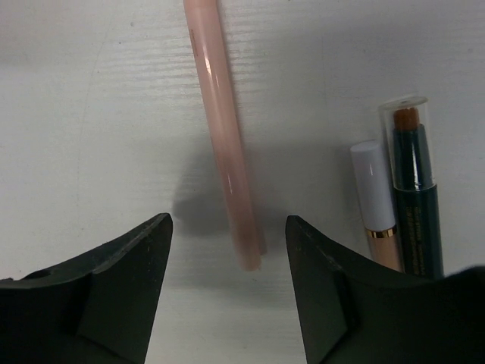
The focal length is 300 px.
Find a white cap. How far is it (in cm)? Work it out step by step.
Location: (371, 170)
Endpoints: (366, 141), (381, 231)
Span in pixels = √((381 - 366)² + (231 - 141)²) = 91 px
Actual span ≈ 4.1 cm
Depth = focal length × actual span / span in pixels = 300 × 4.1 / 91 = 13.5 cm
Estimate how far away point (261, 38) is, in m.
0.120
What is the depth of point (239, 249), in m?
0.154
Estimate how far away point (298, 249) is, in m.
0.121
